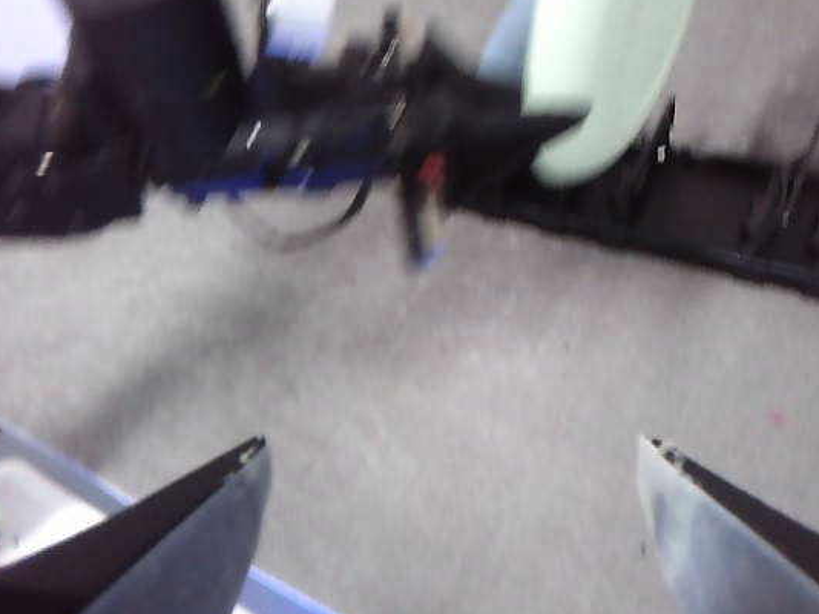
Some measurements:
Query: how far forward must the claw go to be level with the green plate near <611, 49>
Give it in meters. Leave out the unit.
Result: 0.281
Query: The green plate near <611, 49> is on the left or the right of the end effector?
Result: right
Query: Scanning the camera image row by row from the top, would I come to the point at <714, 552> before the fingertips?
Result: no
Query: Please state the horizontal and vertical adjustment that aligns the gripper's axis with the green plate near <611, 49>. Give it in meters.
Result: right by 0.077, then up by 0.074
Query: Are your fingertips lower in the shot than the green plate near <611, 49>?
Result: yes
